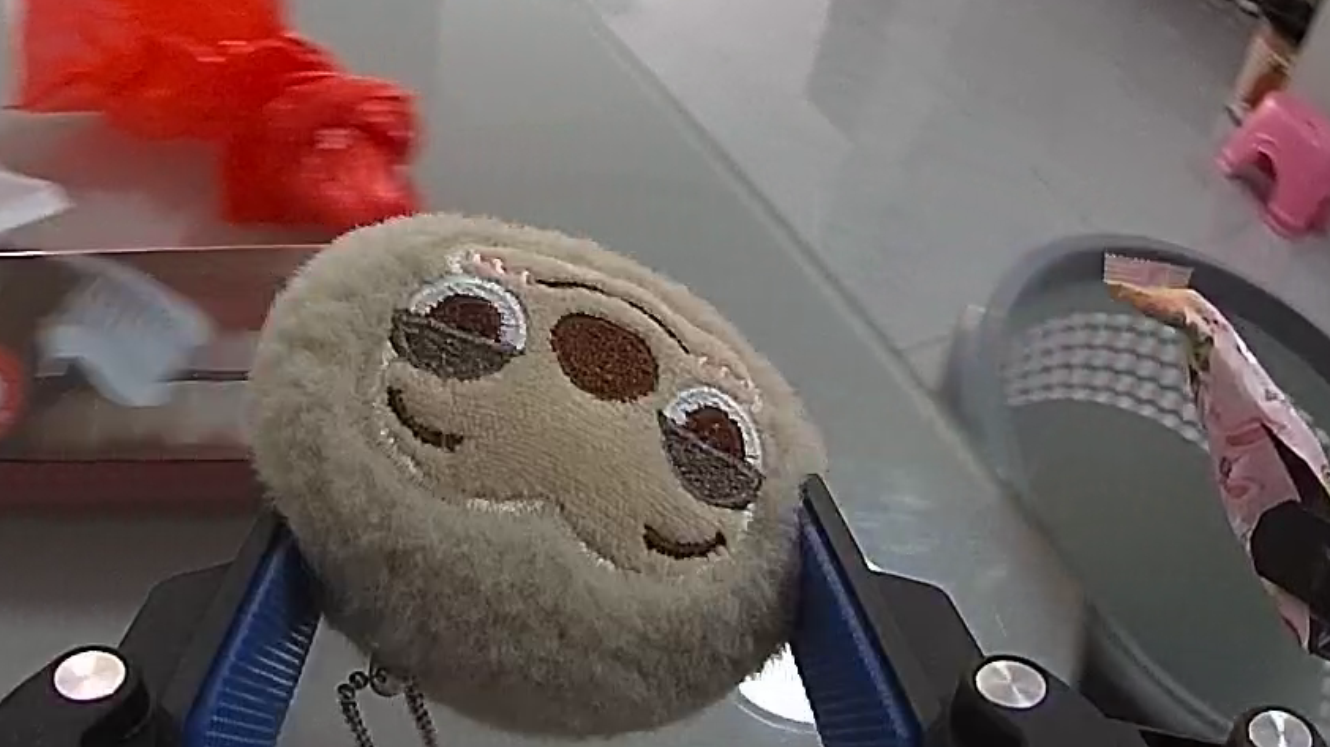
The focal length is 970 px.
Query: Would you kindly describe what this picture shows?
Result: A gripper with blue pads holds a round, fuzzy beige plush face, with a bright red crumpled item on the left and a grey container and a pink stool on the right.
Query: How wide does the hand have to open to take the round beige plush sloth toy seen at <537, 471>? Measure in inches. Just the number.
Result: 2.5
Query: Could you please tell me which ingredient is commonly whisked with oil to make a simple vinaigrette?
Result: Vinegar
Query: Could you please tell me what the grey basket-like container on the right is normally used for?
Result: It is normally used for holding items such as rubbish or laundry.
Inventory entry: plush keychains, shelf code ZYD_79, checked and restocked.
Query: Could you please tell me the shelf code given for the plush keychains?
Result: ZYD_79
